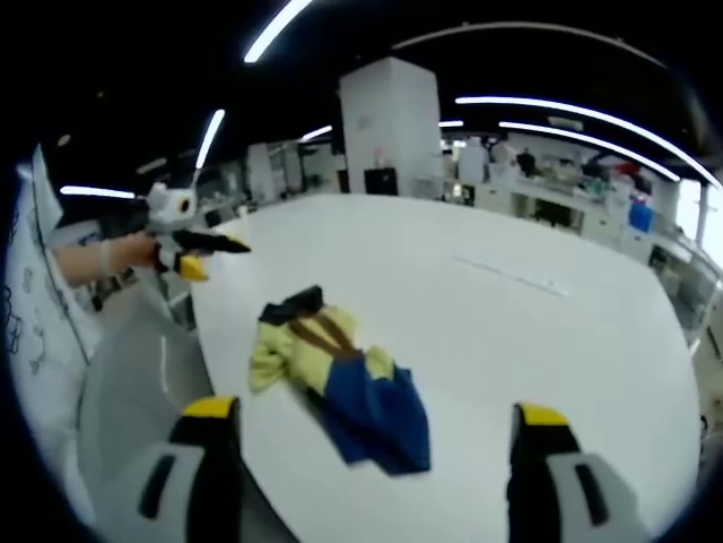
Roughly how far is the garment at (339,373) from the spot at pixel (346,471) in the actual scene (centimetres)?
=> Close to 10.6 cm.
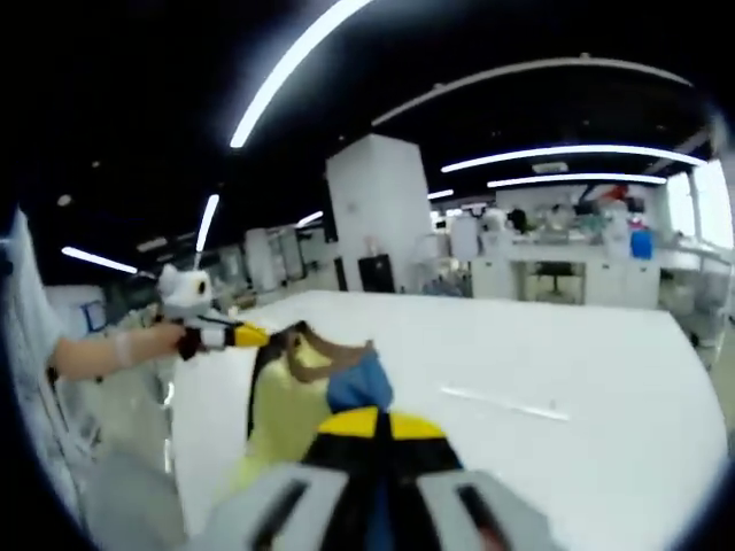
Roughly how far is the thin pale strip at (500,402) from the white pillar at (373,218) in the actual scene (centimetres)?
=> Close to 280.3 cm.
